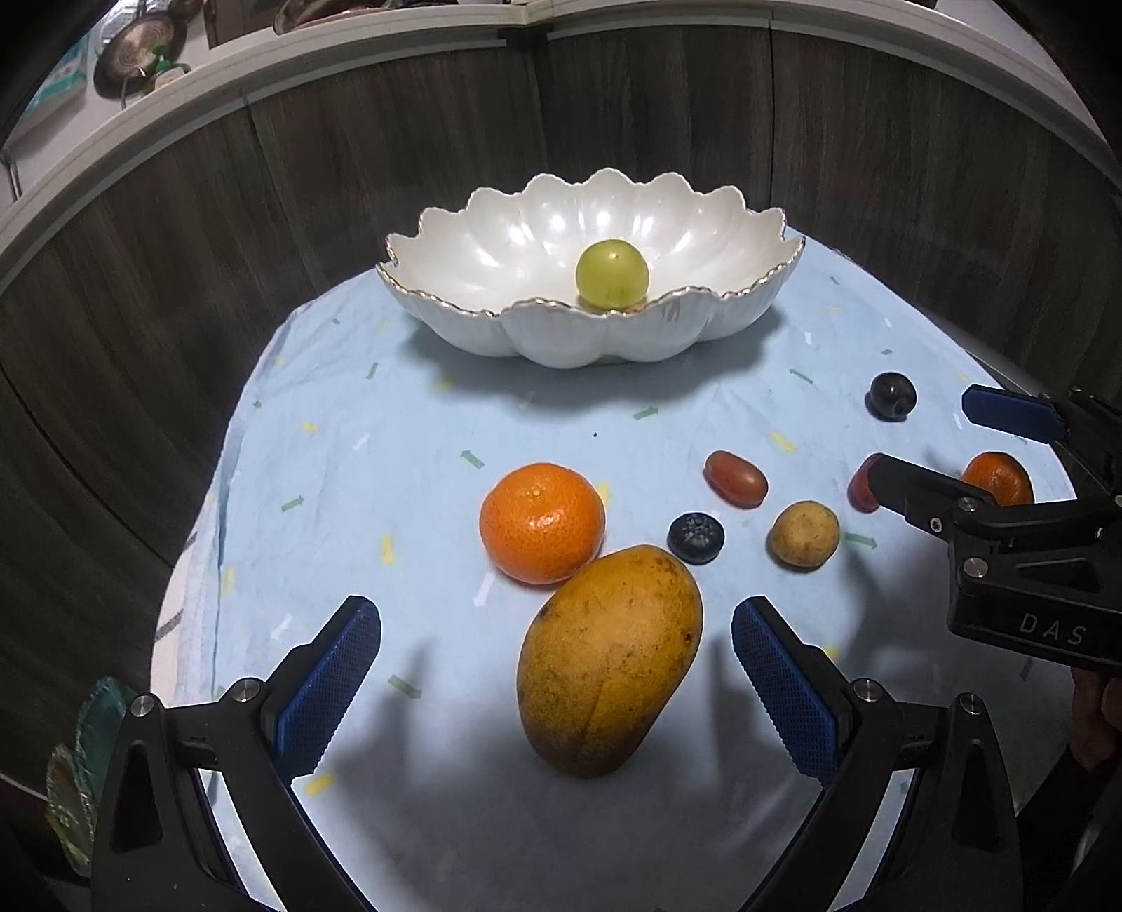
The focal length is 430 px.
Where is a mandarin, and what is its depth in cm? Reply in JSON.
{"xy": [542, 523], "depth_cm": 14.2}
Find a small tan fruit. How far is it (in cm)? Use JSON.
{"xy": [803, 534], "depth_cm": 13.8}
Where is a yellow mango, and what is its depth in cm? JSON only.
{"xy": [609, 660], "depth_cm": 10.8}
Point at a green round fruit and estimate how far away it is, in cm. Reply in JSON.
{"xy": [612, 273], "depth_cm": 24.3}
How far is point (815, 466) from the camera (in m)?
0.178
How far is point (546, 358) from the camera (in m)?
0.199
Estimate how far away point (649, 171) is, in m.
0.490
